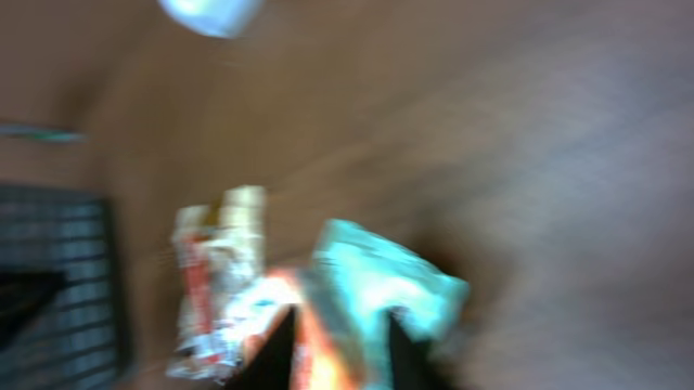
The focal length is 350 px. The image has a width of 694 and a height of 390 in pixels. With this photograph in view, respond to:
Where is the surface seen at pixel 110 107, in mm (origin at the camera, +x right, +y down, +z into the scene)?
(-460, -169, 687)

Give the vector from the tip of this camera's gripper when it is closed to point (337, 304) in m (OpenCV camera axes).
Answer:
(-0.003, 0.025, 0.093)

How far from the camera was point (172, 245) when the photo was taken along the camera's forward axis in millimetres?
525

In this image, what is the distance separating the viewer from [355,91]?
32.5 cm

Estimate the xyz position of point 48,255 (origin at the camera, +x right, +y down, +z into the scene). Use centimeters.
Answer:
(-46.1, 9.6, 54.4)

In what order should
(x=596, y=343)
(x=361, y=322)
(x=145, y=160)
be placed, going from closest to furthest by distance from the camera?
(x=361, y=322) < (x=596, y=343) < (x=145, y=160)

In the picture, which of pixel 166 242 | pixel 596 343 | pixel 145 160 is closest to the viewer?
pixel 596 343

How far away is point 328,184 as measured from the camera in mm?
342

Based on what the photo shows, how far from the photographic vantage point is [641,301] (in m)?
0.199

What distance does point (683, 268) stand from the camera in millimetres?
189

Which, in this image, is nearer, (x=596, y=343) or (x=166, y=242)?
(x=596, y=343)

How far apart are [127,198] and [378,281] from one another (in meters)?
0.605

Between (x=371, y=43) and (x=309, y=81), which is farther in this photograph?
(x=309, y=81)

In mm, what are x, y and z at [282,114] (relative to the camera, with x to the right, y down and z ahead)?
(-67, -86, 383)

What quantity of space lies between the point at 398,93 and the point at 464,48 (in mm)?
61

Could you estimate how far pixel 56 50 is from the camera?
0.613 m

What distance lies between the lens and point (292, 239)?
1.215 feet

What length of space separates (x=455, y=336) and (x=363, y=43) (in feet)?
0.851

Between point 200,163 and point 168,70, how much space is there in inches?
7.01

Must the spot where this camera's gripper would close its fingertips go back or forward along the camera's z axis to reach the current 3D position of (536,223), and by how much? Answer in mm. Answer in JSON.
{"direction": "forward", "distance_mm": 138}

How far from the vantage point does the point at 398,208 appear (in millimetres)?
295

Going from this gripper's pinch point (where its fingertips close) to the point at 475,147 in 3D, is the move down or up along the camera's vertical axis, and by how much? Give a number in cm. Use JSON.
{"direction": "up", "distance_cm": 6.8}

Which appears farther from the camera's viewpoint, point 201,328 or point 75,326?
point 75,326

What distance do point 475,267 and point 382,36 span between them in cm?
20.9

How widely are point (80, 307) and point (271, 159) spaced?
0.430 meters

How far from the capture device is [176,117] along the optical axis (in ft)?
1.722

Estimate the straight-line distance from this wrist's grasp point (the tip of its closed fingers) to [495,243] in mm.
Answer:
187
